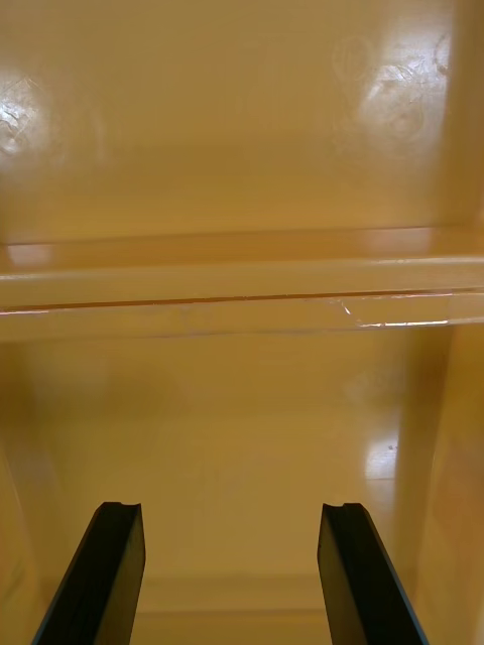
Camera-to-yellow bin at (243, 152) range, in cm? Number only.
21.4
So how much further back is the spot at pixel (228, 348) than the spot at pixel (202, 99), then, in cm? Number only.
4.7
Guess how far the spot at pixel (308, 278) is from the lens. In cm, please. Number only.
17.1
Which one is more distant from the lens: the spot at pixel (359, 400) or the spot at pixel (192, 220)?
spot at pixel (359, 400)
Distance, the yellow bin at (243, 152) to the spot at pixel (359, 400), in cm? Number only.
17.2
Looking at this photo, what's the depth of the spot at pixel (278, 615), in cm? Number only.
32.6
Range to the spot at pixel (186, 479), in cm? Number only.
28.6
